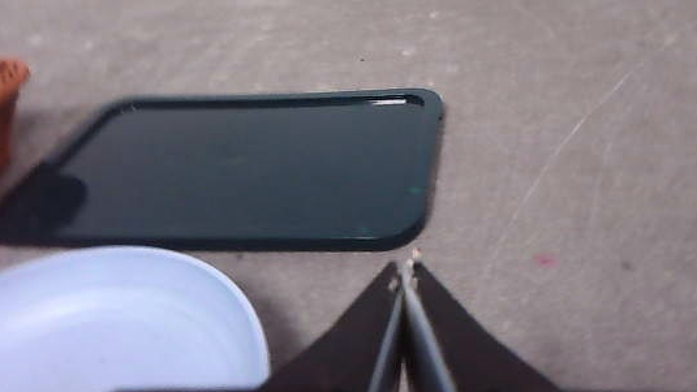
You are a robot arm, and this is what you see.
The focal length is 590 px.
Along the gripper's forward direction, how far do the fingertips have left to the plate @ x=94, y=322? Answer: 0.136 m.
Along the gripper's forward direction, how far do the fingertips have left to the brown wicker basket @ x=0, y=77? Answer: 0.264 m.
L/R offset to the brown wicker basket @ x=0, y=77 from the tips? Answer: 0.256 m to the left.
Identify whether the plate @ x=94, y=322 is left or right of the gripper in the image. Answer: Left.
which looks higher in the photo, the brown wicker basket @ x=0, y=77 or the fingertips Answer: The brown wicker basket @ x=0, y=77.
